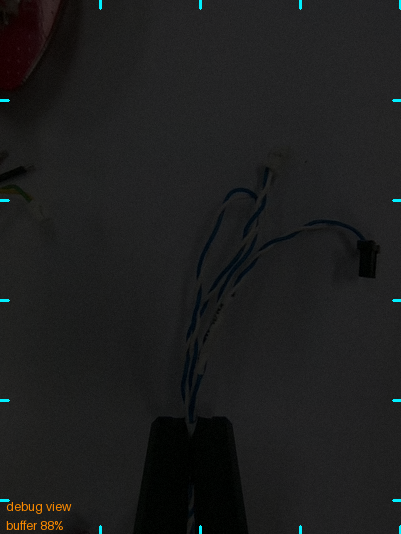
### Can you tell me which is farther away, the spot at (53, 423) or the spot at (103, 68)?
spot at (53, 423)

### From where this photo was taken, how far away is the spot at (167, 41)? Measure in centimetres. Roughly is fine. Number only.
9

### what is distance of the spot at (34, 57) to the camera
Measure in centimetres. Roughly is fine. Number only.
7

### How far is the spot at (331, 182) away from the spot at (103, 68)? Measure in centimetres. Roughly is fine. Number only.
7

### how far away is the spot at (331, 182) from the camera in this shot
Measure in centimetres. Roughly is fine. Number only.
10

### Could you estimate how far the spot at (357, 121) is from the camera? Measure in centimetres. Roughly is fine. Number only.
9

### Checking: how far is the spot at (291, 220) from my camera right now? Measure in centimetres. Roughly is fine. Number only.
10

